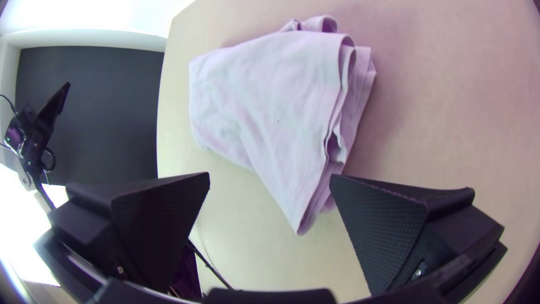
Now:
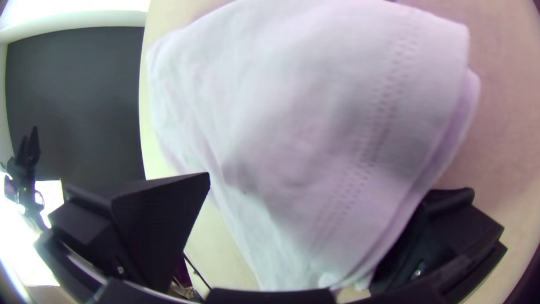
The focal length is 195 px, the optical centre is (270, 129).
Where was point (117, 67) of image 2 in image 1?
[128, 88]
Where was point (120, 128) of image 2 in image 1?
[129, 146]
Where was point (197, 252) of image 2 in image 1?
[213, 239]
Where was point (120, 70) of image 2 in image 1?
[131, 91]
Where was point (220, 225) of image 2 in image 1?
[242, 192]
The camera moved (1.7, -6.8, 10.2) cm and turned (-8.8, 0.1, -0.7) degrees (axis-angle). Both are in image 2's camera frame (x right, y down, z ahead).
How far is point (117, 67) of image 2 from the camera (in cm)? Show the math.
In image 1: (128, 88)
Lens distortion: too large to triangulate
Depth by eye ≈ 113.0 cm
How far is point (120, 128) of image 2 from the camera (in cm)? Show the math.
In image 1: (129, 146)
Lens distortion: too large to triangulate
Depth by eye ≈ 127.2 cm
